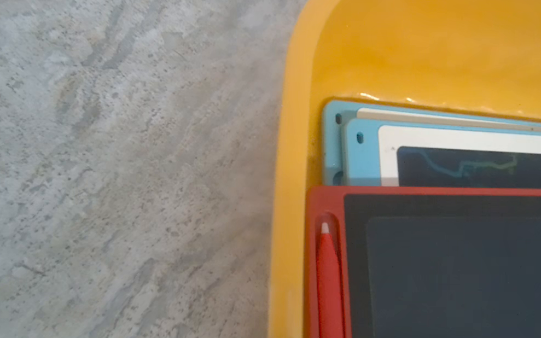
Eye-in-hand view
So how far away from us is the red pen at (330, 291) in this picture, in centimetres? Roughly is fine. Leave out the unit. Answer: 15
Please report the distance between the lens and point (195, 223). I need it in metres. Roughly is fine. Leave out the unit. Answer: 0.16
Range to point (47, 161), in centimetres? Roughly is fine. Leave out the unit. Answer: 15
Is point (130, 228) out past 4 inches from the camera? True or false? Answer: True
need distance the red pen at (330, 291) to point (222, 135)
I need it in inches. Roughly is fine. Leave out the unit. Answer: 3
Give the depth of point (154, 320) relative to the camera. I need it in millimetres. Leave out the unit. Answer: 149
